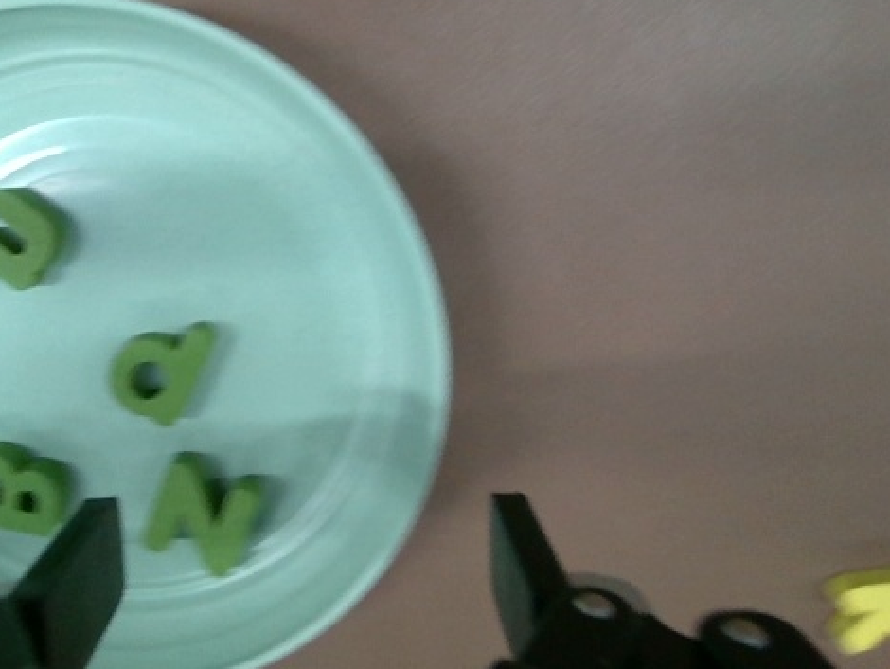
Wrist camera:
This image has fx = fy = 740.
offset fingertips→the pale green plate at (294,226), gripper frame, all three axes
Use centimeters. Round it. left: 1, up: 6, forward: 5
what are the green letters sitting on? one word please plate
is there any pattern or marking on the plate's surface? it's a plain colour with some faint circular ridges running around it.
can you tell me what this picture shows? a robot gripper over a pale green plate holding some green letters, with a yellow piece off to the right on a brownish surface.
